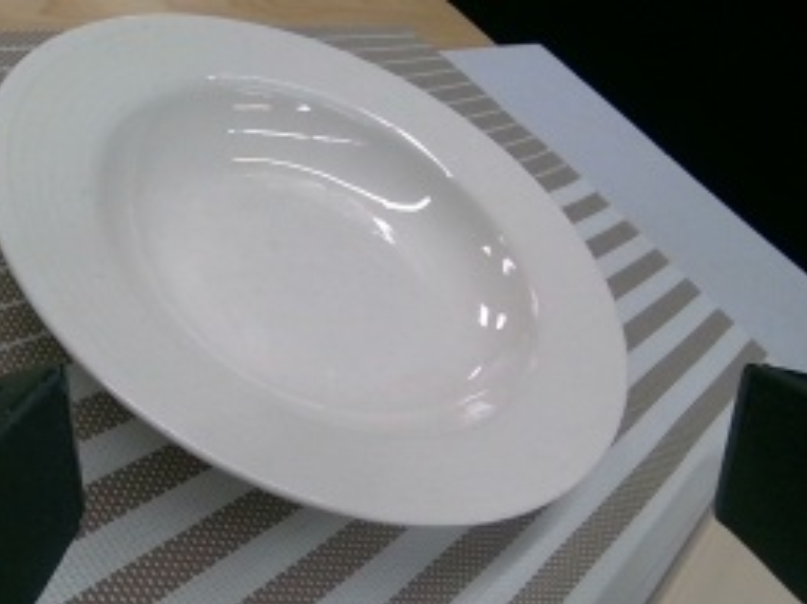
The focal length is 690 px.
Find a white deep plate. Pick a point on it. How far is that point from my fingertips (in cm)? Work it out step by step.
Where the fingertips would meet: at (386, 391), depth ≈ 11.2 cm
White deep plate: at (299, 264), depth ≈ 24.5 cm
Forward = object depth − fingertip depth = 24.5 − 11.2 = 13.3 cm
Right of the fingertips ≈ -1.9 cm
Down from the fingertips ≈ -4.3 cm
Straight-line distance = √(forward² + right² + down²) = √(13.3² + (-1.9)² + (-4.3)²) = 14.1 cm
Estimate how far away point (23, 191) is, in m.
0.173
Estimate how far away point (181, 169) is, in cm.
23.8
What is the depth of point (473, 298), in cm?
26.0
